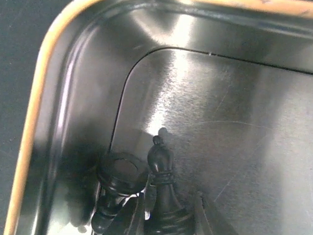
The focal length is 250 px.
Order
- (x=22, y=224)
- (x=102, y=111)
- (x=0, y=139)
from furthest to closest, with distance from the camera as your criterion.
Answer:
(x=0, y=139), (x=102, y=111), (x=22, y=224)

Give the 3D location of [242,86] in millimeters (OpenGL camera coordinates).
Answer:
(33, 12, -93)

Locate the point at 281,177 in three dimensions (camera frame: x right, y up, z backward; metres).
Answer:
(0.047, -0.023, -0.091)

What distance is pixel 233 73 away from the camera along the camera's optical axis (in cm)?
9.4

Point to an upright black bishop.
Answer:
(163, 166)

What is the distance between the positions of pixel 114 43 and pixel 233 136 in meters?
0.06

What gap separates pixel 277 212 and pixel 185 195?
0.116 feet

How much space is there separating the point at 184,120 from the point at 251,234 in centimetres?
5.2

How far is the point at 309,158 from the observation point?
0.09 m

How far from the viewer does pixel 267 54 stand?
74 millimetres

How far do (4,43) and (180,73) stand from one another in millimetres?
87

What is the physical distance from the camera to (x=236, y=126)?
0.09 m

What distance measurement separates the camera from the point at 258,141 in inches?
3.64

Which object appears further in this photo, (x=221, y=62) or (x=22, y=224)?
(x=221, y=62)

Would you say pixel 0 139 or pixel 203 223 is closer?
pixel 203 223

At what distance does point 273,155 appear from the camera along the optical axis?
0.09 m

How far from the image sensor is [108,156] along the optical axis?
0.10 m

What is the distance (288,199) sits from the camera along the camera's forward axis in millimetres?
91
